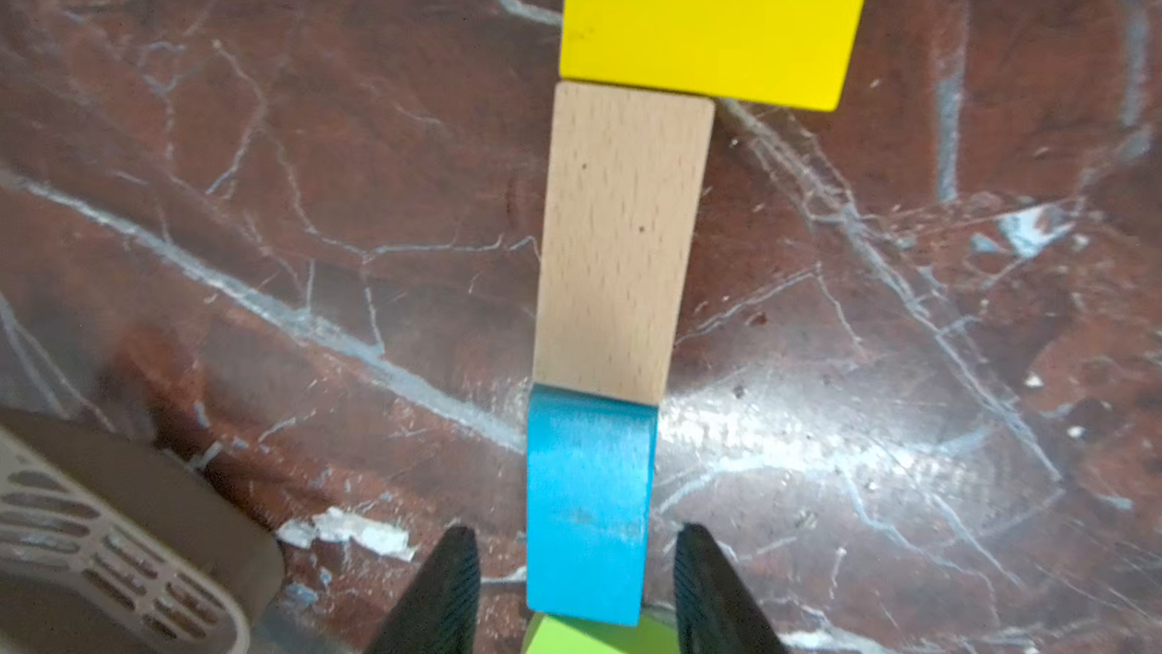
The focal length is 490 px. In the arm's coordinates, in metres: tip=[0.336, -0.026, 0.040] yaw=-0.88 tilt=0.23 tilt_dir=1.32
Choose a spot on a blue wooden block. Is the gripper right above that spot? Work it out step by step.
Blue wooden block: at (590, 442)
Going straight down, the gripper lands at: (587, 483)
Error right in the picture ≈ 0.001 m
Error up in the picture ≈ 0.011 m
Picture right, in the arm's axes = (cos(yaw), sin(yaw)) = (cos(-0.88), sin(-0.88)) = (0.637, -0.771)
Picture up, in the arm's axes = (-sin(yaw), cos(yaw)) = (0.771, 0.637)
Move = error right × picture right + error up × picture up = 0.001 × (0.637, -0.771) + 0.011 × (0.771, 0.637) = (0.009, 0.006) m
Goal = tip + move = (0.336, -0.026) + (0.009, 0.006) = (0.345, -0.020) m
Distance to move = √(0.009² + 0.006²) = 0.011 m
Lined up (within 0.02 m)? 0.011 < 0.02, so yes
